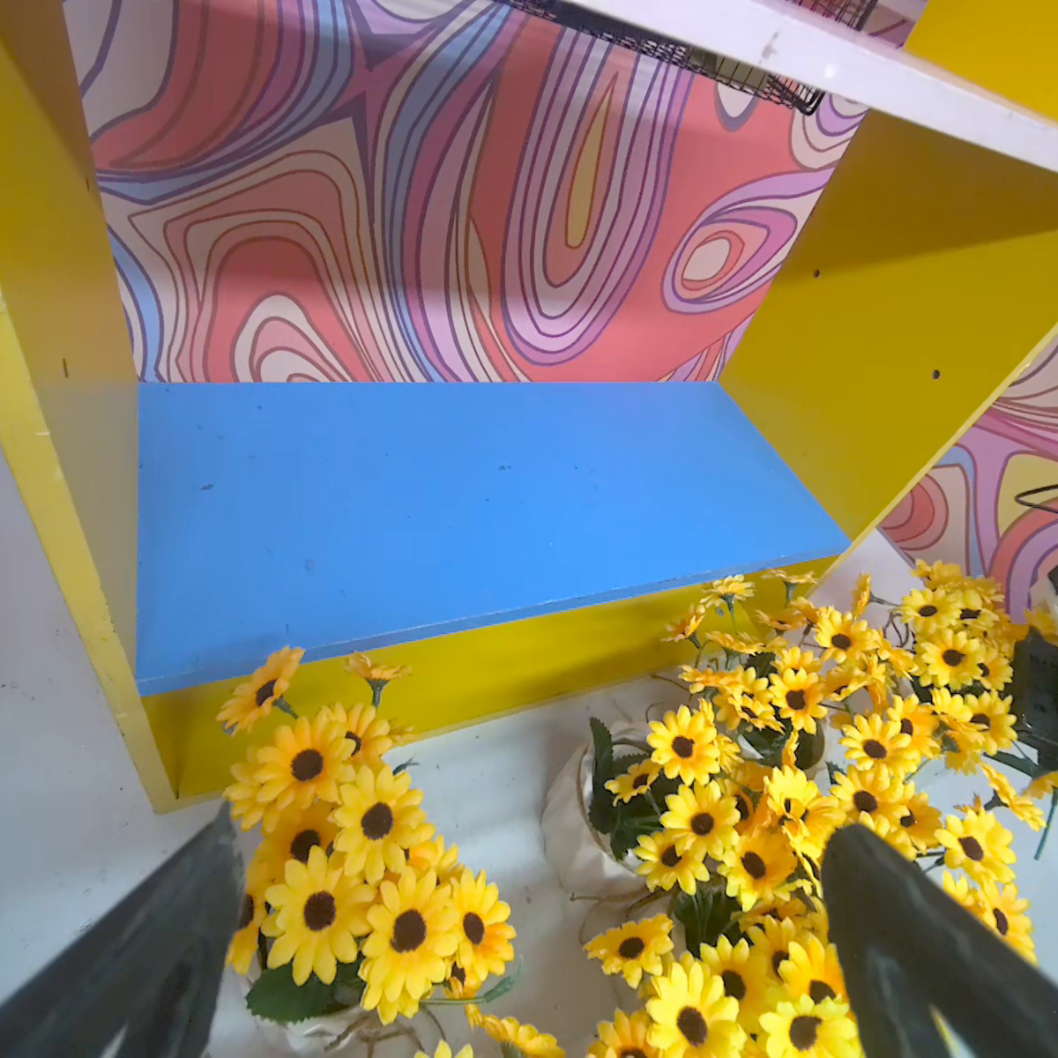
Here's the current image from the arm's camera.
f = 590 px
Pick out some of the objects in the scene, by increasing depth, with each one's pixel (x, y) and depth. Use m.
- yellow artificial sunflower bouquet: [353, 900]; 0.212 m
- white flower pot: [583, 861]; 0.362 m

